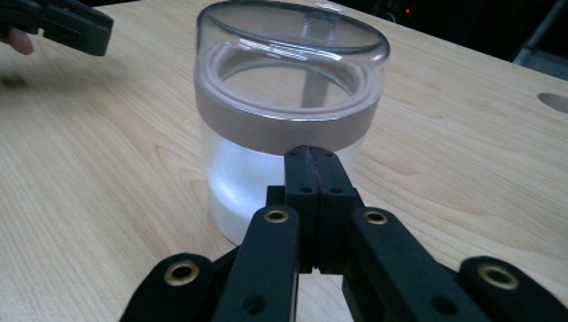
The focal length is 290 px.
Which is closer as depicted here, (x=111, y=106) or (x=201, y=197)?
(x=201, y=197)

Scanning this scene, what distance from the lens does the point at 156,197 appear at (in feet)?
0.592

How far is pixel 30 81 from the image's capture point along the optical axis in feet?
0.855

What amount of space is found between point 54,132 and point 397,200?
0.832 ft

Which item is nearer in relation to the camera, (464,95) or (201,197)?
(201,197)

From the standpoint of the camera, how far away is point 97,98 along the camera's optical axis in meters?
0.251

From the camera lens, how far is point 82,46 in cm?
22.0

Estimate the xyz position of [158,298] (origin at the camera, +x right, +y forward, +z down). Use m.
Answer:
(-0.022, 0.051, 0.024)

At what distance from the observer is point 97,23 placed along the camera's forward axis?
0.221 meters

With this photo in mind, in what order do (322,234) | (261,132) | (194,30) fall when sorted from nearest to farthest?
1. (322,234)
2. (261,132)
3. (194,30)

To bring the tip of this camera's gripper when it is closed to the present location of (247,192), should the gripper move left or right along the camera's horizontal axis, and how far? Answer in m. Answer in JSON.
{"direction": "left", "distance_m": 0.027}

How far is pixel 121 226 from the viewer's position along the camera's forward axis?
164 mm

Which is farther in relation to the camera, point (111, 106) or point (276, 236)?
point (111, 106)

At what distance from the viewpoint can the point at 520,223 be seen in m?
0.195

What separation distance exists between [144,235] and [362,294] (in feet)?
0.437

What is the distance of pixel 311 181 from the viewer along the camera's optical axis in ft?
0.279

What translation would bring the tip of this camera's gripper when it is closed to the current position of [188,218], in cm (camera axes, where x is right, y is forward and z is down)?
(-6.5, 6.0, 2.7)

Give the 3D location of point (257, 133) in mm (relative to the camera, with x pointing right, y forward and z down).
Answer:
(-10, 116, -11)

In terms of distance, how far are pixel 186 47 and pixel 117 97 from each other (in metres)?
0.122

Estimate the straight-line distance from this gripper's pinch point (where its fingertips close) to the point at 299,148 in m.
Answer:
0.012

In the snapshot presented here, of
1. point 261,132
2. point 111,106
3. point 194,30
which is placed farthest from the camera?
point 194,30

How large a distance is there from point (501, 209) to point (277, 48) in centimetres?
19.5

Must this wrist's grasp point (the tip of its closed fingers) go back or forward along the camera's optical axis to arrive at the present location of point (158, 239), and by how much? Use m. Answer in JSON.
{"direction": "forward", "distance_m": 0.048}

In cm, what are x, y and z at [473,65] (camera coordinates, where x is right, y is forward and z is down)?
(25.8, 39.2, -13.0)

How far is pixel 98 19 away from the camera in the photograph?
240 millimetres

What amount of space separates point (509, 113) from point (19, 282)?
414 mm
